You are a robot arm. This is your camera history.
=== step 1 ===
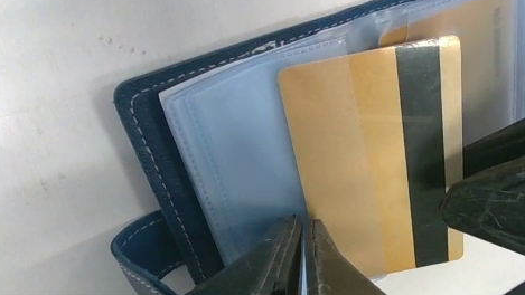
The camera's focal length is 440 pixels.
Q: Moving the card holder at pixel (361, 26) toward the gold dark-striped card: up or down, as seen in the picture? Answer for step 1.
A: down
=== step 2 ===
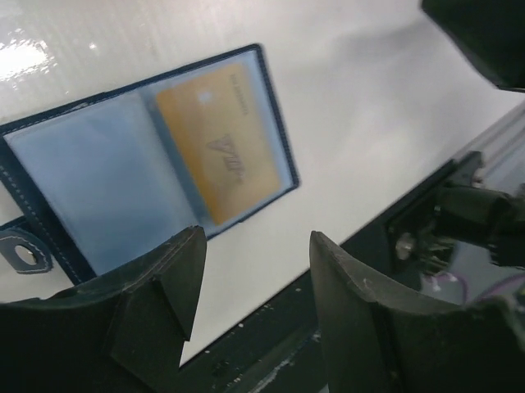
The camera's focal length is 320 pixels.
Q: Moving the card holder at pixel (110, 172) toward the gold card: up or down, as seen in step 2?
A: up
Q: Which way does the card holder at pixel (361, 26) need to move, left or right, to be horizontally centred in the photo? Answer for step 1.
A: left
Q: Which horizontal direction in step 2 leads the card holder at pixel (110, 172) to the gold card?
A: right
